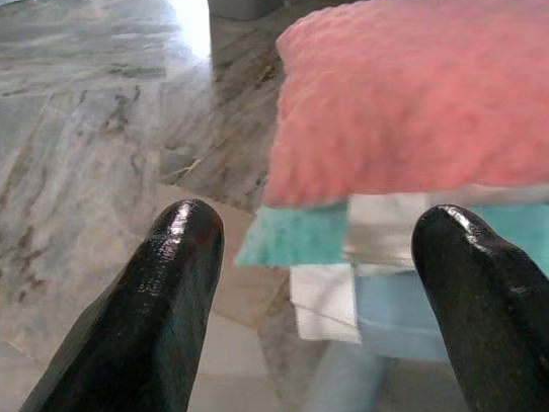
farther-by the spot at [70, 245] vs the spot at [339, 154] (inches): 21.6
farther-by the spot at [464, 154] vs the spot at [476, 240] (inches): 6.2
farther-by the spot at [94, 207] vs the spot at [161, 341] (inches): 31.6
depth at the spot at [519, 14] (inches): 11.3
Distance (the spot at [519, 14], the spot at [161, 341]) (inches): 13.3
